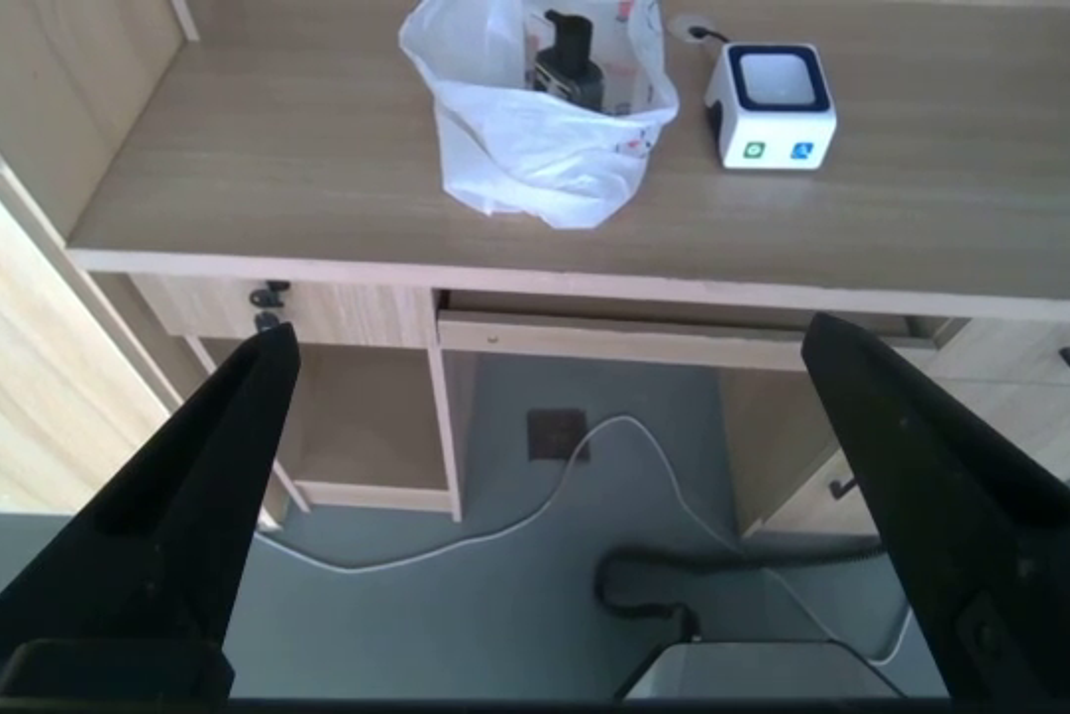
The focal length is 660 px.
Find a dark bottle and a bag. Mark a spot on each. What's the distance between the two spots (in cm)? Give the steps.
Dark bottle: at (569, 76), depth ≈ 53.2 cm
Bag: at (541, 157), depth ≈ 51.9 cm
Gap in the image plane ≈ 7.4 cm
Depth gap = 53.2 - 51.9 = 1.3 cm
Total distance = √(gap in the image plane² + depth gap²) = √(7.4² + 1.3²) = 7.5 cm
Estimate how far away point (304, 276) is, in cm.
56.0
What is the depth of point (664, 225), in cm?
57.2
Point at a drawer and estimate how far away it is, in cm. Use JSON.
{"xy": [365, 316], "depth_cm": 62.6}
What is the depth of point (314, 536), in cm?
114.2
